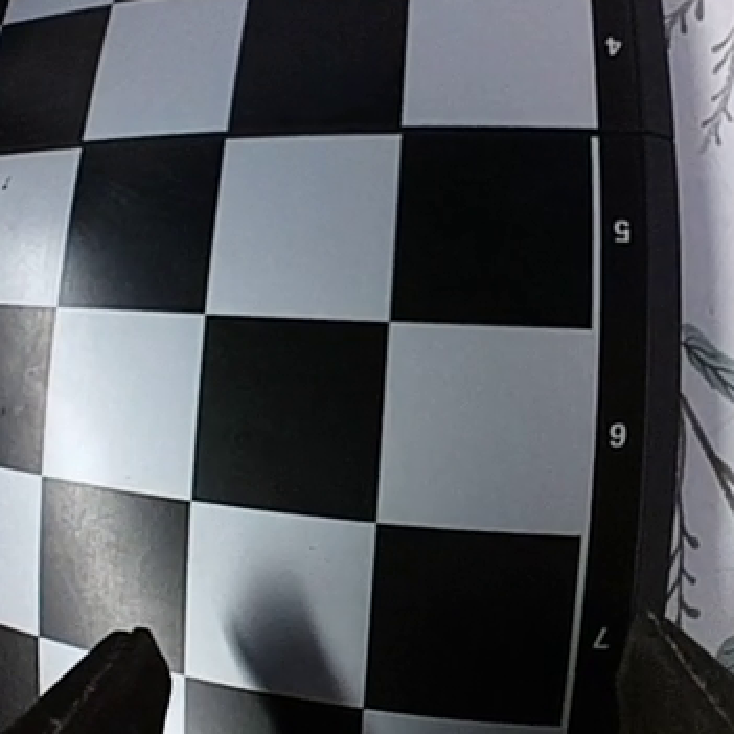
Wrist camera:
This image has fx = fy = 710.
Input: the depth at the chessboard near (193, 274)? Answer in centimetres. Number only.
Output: 11.9
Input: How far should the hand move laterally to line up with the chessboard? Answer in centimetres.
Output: left 3.3
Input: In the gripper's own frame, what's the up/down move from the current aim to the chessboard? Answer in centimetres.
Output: up 4.1
